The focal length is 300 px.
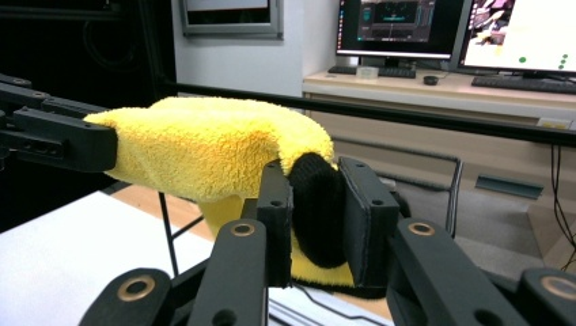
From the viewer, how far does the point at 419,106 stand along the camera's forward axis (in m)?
1.21

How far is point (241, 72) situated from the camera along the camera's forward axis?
158.2 centimetres

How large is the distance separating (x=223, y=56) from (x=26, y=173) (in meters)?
1.12

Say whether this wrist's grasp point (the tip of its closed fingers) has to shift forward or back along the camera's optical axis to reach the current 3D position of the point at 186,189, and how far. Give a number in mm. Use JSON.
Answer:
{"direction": "forward", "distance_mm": 27}

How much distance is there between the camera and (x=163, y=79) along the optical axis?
150.8 centimetres

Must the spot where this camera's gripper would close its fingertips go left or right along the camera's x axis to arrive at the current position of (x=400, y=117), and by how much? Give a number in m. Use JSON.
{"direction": "right", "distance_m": 0.357}

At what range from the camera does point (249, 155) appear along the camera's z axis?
0.12 metres

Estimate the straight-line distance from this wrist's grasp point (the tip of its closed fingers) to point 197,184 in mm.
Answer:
53

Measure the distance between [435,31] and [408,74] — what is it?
0.825 ft

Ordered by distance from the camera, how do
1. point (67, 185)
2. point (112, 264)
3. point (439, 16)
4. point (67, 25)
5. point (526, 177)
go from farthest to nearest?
1. point (67, 185)
2. point (439, 16)
3. point (67, 25)
4. point (526, 177)
5. point (112, 264)

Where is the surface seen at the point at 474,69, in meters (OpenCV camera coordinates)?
(0.890, -0.441, 1.393)

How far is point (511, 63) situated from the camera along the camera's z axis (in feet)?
4.25

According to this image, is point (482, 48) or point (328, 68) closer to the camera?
point (482, 48)

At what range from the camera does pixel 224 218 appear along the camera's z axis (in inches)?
5.68

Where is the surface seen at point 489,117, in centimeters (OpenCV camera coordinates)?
(75.8, -16.9, 109.9)

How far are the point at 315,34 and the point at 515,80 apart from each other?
0.90 m

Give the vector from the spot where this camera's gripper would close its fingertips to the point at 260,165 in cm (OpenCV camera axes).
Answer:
(-2.0, -0.6, 0.7)

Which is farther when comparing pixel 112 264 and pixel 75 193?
pixel 75 193

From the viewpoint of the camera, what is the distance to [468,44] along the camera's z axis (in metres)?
1.36

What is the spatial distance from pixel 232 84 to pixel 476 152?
1.23 metres

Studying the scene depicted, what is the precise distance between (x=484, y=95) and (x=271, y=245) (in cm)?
130.5

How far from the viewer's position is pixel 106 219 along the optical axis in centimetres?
58.7

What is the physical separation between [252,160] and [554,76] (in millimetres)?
1633

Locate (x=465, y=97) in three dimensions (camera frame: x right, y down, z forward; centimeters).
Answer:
(68.1, -25.1, 112.4)

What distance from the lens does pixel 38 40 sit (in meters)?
1.19

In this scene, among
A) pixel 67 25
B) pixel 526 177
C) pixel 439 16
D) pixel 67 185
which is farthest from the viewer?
pixel 67 185
